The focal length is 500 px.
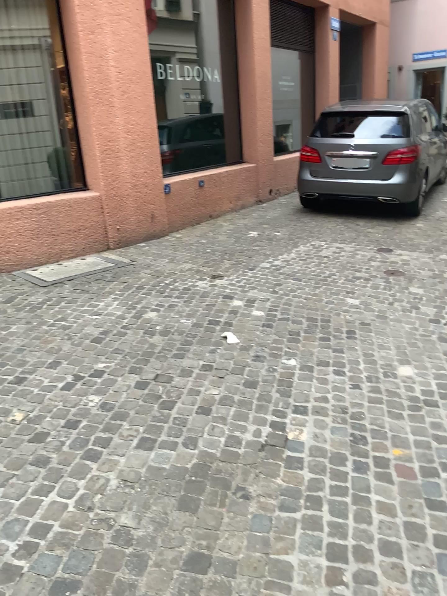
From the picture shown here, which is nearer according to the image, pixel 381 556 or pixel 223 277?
pixel 381 556

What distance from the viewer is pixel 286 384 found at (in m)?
2.92

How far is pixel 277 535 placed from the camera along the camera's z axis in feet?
6.22

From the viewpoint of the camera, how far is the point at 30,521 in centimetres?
193

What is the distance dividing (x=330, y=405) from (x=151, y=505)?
3.79ft

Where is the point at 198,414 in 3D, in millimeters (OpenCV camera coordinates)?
(-130, 649, 2615)

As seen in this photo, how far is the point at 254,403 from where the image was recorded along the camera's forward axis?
273cm

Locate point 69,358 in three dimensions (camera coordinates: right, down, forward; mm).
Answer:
(-967, 425, 3137)

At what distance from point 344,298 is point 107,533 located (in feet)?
9.41

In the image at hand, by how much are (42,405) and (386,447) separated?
178 cm

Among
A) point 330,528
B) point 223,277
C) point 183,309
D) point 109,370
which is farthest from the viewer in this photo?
point 223,277

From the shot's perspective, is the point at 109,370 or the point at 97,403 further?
the point at 109,370

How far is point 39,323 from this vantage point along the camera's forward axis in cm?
362

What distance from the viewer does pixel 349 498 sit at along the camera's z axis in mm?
2082

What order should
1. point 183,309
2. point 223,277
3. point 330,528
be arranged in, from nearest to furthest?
point 330,528
point 183,309
point 223,277

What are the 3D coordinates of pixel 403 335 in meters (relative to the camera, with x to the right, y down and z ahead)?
(1.29, 0.31, 3.55)

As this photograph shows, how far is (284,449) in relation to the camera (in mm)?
2367

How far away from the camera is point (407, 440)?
246 cm

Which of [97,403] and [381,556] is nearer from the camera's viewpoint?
[381,556]

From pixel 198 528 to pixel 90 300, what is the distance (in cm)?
250

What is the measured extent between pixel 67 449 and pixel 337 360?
5.68 ft

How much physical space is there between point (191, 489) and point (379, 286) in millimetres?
2933

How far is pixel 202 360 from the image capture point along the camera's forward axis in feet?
10.4
